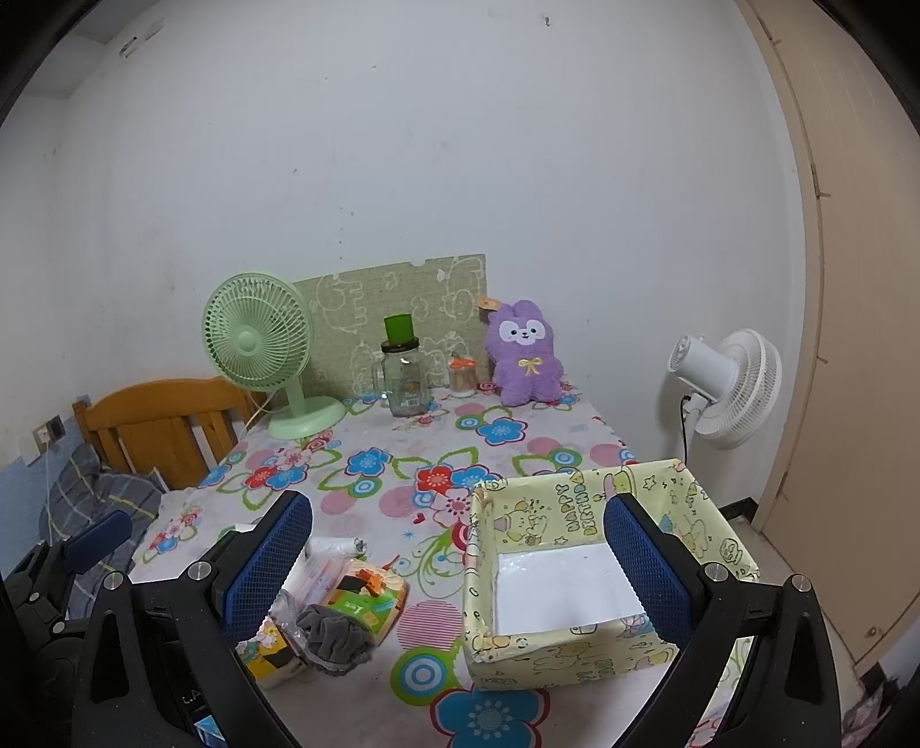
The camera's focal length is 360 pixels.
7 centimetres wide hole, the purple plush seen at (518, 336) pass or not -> nope
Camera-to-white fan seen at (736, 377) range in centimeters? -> 59.5 centimetres
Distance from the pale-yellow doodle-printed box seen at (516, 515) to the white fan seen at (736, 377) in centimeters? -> 64.5 centimetres
